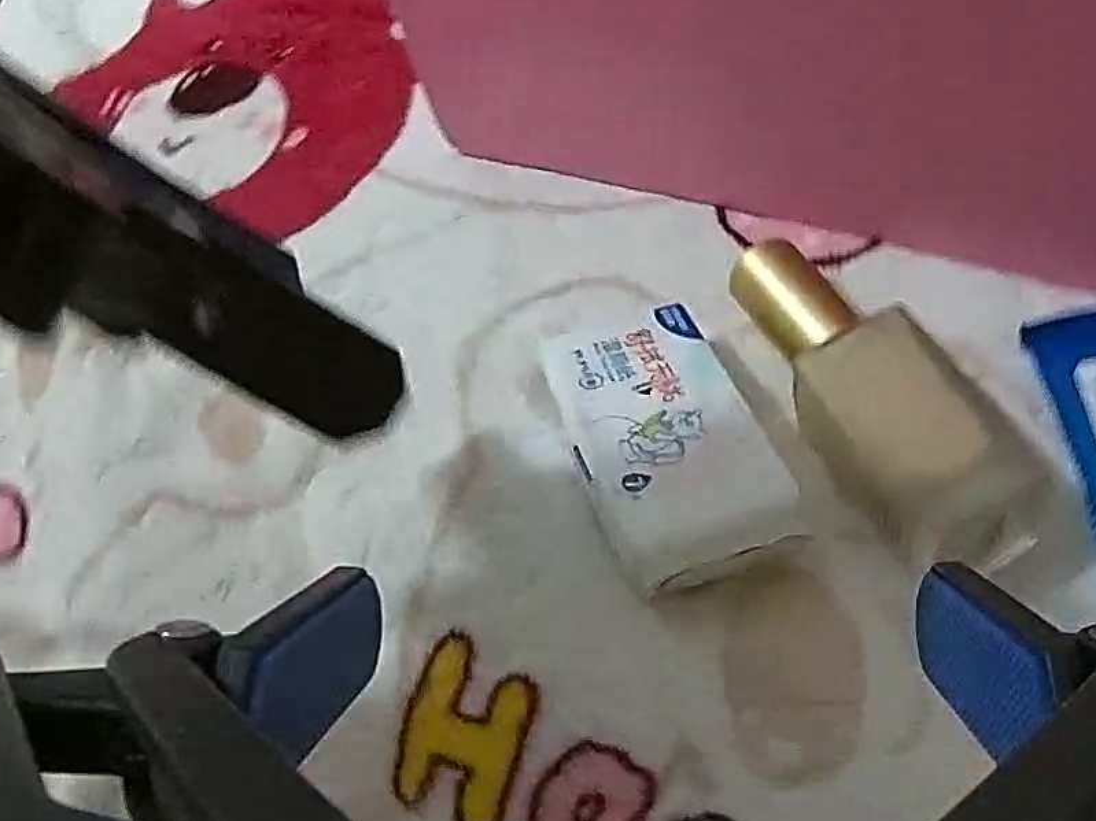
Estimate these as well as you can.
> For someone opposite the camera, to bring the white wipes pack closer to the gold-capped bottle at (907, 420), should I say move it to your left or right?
left
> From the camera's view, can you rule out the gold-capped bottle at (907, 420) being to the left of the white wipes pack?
yes
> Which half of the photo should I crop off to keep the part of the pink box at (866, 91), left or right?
left
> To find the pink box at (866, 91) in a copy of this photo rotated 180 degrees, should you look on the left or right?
left
